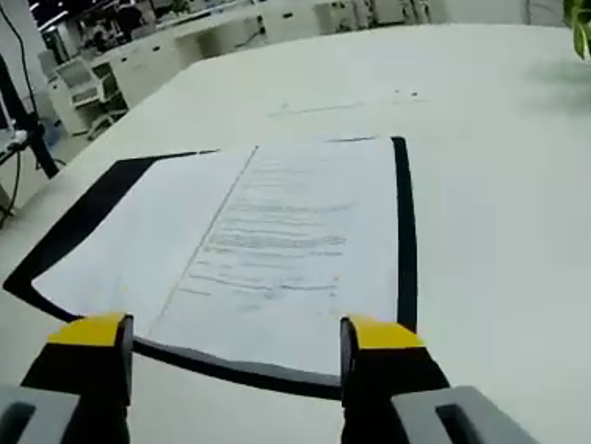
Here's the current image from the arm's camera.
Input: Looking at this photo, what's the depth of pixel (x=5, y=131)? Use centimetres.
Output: 40.7 cm
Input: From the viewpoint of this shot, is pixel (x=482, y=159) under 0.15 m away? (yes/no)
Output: no
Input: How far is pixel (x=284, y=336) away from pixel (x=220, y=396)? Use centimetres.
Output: 6.2 cm
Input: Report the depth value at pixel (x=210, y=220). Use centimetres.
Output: 34.2 cm
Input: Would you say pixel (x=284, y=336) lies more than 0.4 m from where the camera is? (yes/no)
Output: no
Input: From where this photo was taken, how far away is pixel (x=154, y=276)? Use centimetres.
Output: 29.1 cm
